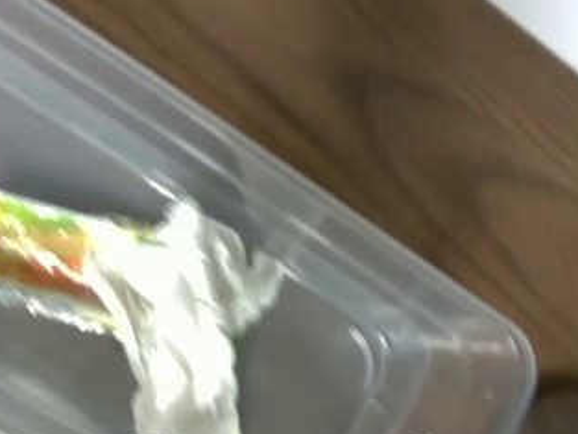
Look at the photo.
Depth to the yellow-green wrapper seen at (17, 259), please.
around 254 mm
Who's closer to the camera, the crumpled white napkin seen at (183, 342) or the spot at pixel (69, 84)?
the crumpled white napkin seen at (183, 342)
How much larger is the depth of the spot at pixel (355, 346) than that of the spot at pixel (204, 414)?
around 69 mm
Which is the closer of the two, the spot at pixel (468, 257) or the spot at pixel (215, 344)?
the spot at pixel (215, 344)
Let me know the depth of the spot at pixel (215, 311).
around 241 mm
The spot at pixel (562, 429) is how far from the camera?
around 333 mm
